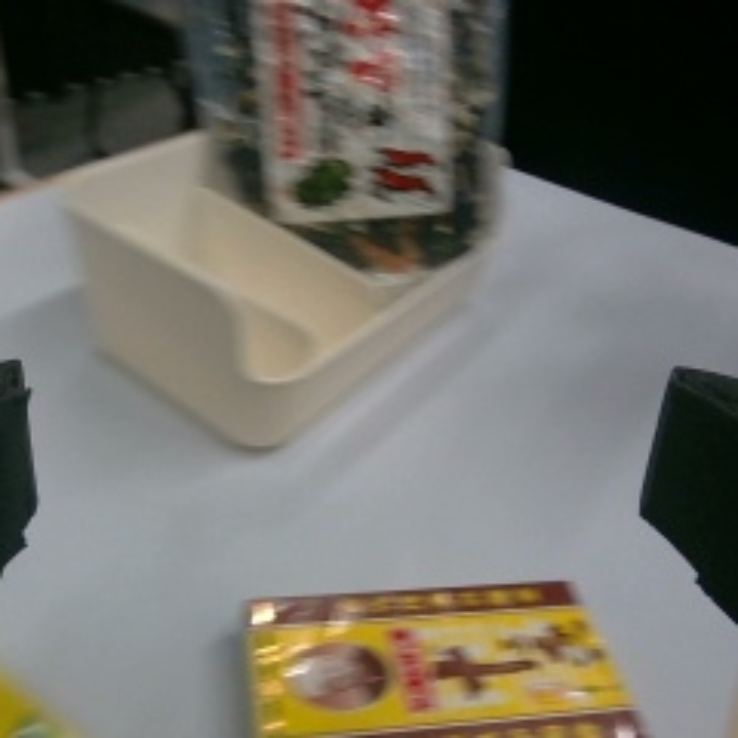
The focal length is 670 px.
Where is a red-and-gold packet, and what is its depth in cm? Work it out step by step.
Pixel: (459, 662)
Endpoints: (250, 659), (610, 659)
Apparent size = 610 − 250 = 360 px
Physical size ≈ 12.0 cm
Depth = focal length × physical size / apparent size = 670 × 12.0 / 360 = 22.3 cm
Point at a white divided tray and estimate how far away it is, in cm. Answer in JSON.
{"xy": [241, 321], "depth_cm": 25.5}
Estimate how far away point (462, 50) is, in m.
0.355
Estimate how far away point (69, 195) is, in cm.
30.1
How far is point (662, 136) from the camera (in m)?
0.637
